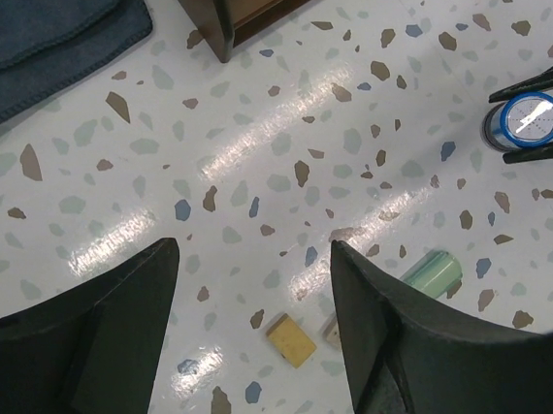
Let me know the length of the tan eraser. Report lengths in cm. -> 3.6 cm
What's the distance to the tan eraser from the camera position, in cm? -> 27.5 cm
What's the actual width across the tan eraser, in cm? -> 2.4 cm
